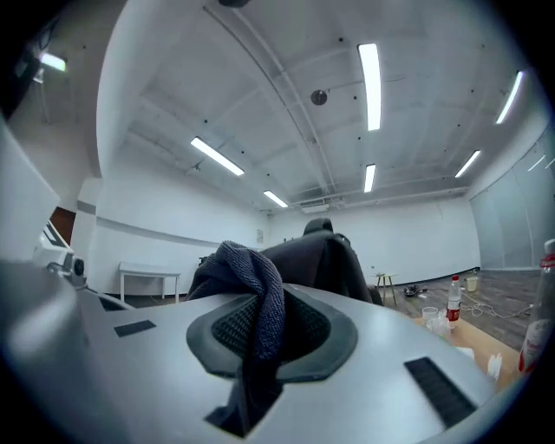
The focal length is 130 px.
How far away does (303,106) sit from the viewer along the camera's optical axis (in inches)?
71.68

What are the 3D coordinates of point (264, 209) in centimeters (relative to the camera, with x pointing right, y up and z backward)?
(-43.3, 44.4, -550.6)

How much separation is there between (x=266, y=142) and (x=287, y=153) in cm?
60.3

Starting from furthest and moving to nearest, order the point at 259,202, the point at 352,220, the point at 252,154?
the point at 259,202, the point at 352,220, the point at 252,154

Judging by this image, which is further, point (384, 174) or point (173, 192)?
point (384, 174)

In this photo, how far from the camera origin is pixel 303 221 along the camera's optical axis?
5196mm

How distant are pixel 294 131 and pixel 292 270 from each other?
9.174 feet

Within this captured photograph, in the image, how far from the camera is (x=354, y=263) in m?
0.12

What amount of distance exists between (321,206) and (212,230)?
3622mm

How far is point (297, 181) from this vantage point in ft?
13.35

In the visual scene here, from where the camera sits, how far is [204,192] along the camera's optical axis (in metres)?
3.46

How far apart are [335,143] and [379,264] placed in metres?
3.73

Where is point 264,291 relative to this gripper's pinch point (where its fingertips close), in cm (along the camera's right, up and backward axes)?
(0.0, 0.2, 2.0)

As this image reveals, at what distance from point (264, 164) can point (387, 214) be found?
4180mm

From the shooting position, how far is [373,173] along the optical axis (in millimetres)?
2379

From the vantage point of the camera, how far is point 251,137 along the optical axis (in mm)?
2526

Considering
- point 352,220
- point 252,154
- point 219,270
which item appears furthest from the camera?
point 352,220

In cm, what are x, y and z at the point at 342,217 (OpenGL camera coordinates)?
(241.5, 9.5, -436.6)

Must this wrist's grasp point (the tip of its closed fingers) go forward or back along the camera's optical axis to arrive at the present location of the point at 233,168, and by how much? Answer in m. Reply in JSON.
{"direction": "forward", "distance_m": 2.466}

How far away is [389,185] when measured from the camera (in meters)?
3.28

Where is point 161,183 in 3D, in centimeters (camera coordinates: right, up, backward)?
(-268.7, 86.6, -248.0)

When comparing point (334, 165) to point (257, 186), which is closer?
point (334, 165)

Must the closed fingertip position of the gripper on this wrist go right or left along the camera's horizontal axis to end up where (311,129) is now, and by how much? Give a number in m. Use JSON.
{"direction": "right", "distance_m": 0.736}

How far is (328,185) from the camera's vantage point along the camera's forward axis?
4034 millimetres

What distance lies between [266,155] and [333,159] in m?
1.79

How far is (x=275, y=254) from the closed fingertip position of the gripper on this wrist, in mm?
45

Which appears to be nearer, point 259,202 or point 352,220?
point 352,220
